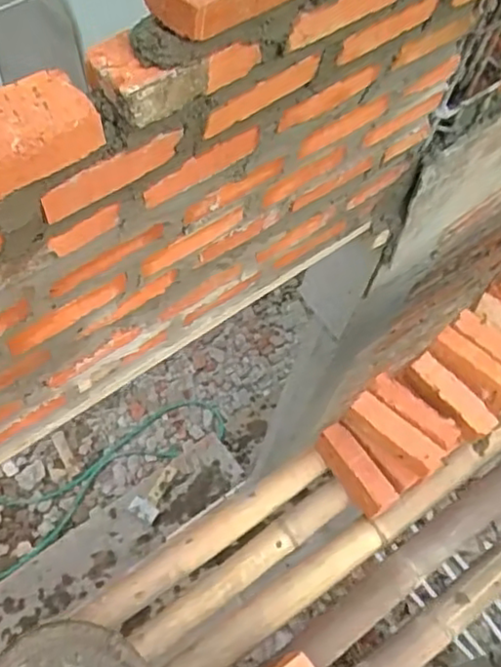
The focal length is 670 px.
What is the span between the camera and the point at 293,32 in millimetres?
627

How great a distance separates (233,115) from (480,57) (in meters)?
0.519

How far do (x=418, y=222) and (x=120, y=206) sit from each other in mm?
776

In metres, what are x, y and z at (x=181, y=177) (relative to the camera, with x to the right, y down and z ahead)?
(-0.074, -0.167, 0.700)

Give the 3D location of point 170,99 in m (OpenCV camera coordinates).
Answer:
(-0.073, -0.213, 0.589)

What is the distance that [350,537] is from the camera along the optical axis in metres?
1.249

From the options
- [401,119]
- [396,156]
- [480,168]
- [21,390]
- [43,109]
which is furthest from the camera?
[480,168]

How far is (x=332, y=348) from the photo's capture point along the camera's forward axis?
1.789 m

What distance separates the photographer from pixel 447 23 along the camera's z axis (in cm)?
81.8

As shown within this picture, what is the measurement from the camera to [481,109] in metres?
1.144

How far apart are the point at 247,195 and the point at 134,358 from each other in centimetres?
31.8

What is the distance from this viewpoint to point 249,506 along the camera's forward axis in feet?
4.128

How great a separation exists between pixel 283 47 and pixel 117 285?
1.087ft

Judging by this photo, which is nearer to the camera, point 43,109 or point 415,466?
point 43,109

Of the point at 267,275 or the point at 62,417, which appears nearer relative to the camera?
the point at 62,417

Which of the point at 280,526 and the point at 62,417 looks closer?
the point at 62,417

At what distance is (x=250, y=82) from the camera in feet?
2.117

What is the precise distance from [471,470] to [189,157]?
36.50 inches

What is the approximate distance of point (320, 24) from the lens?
0.649 metres

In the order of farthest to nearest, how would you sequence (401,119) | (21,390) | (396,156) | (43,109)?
(396,156) > (401,119) > (21,390) > (43,109)

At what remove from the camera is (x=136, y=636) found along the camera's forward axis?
1.136 m

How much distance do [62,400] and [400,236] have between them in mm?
715

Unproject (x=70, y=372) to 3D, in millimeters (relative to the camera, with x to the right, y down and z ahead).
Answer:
(-247, 54, 900)
